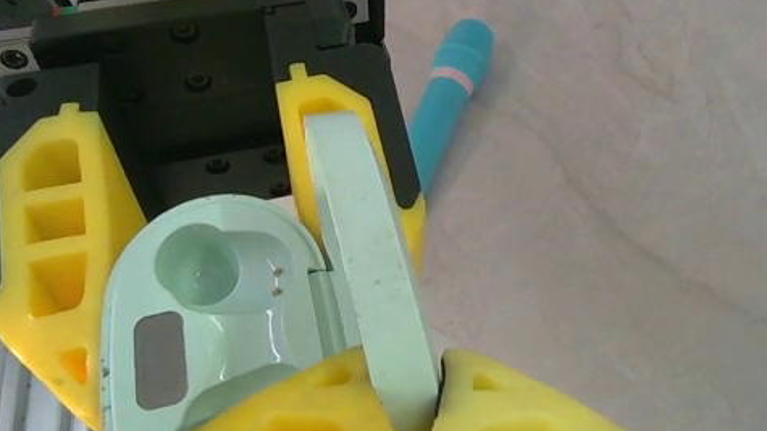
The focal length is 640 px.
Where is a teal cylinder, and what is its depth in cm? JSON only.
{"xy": [440, 108], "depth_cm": 49.1}
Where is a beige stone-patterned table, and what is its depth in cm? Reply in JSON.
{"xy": [669, 86], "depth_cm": 53.3}
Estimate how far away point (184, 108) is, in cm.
16.0
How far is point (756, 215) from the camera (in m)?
0.455
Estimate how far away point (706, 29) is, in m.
0.570
